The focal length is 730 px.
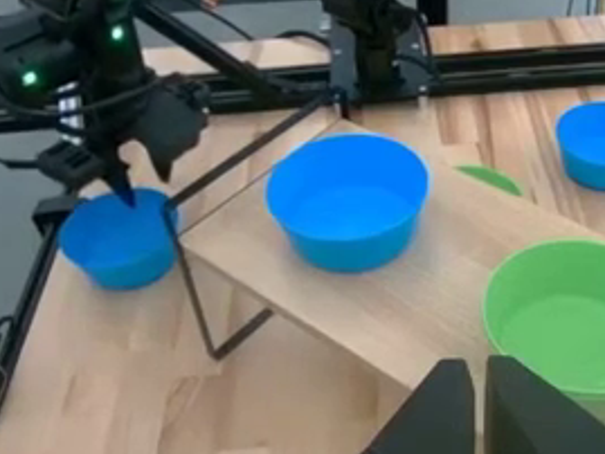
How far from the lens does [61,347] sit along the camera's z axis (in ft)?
2.375

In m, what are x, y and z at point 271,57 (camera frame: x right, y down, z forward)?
(-0.039, -0.238, 1.060)

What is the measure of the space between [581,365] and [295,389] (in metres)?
0.286

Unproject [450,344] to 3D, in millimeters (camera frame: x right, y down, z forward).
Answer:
(100, 79, 477)

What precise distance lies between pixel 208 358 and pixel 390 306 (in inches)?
9.40

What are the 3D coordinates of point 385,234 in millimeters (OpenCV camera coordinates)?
(59, 6, 503)

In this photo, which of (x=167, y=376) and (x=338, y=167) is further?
(x=167, y=376)

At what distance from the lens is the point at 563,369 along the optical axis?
16.76 inches

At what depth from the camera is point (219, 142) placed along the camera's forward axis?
3.044 ft

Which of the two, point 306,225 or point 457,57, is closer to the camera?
point 306,225

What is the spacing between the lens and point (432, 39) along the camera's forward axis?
1039 mm

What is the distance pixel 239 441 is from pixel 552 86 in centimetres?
60.6

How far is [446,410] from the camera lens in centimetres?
8.2

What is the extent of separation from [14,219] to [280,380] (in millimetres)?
1768

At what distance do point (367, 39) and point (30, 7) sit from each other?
405 millimetres

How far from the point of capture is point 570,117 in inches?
31.50

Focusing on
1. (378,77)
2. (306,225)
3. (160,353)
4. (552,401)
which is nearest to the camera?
(552,401)

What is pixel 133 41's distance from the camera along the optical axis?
0.674 meters

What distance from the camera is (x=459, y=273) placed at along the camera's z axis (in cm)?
52.4

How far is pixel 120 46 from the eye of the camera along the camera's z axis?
66.2cm

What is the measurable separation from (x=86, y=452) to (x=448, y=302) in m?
0.337

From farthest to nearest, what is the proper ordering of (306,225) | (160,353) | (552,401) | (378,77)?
(378,77)
(160,353)
(306,225)
(552,401)

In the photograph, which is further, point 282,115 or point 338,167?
point 282,115
